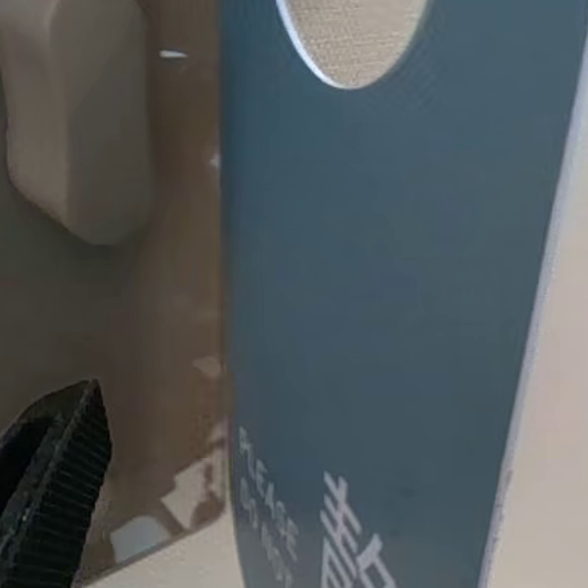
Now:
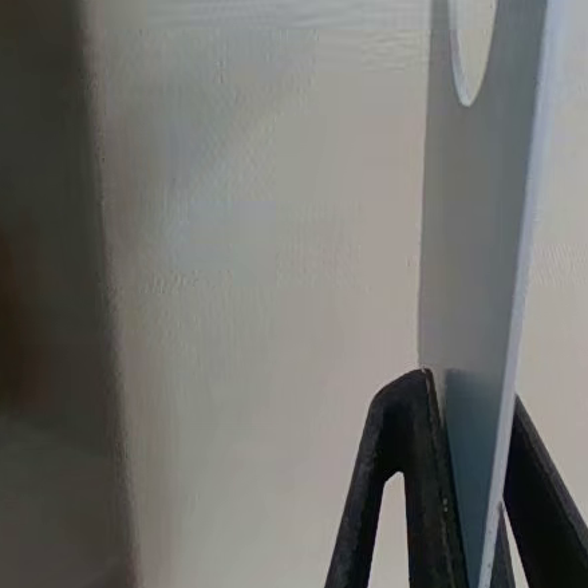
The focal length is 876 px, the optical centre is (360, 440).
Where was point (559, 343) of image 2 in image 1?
[569, 250]
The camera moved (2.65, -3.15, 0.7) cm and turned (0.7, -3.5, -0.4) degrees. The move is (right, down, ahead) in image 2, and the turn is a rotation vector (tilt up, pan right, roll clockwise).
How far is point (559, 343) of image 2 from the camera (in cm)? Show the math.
Match in image 1: (569, 250)
Lens distortion: small
Corrected for the turn = (569, 250) rotated by (-0.7, 3.5, 0.4) degrees = (627, 260)
Shift in y = 260 - 343 = -83 px
Pixels from centre = 260 - 440 = -180 px
Depth = (focal length · move down - pixels from centre · move ahead) / shift = (876 · (-3.15) - (-180) · 0.7) / (-83) = (-2759.4 - (-126)) / (-83) = -2633.4 / (-83) = 31.7 cm
